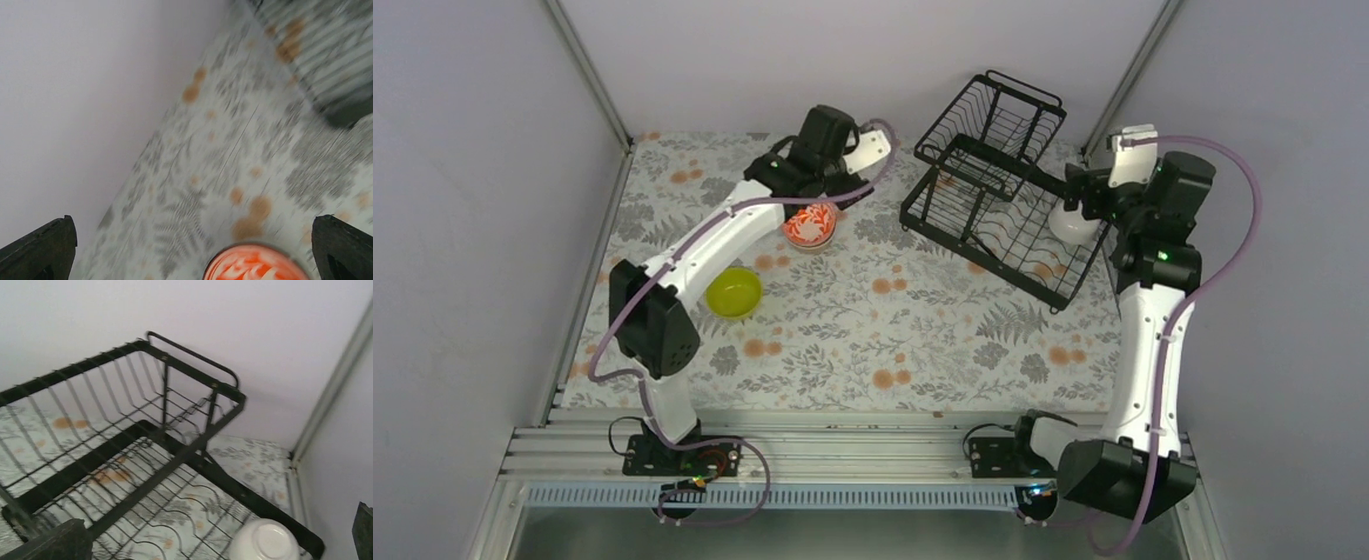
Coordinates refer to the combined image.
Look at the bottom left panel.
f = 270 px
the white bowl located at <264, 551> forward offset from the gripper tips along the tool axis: 21.5 centimeters
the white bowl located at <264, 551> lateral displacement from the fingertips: right by 6.3 centimeters
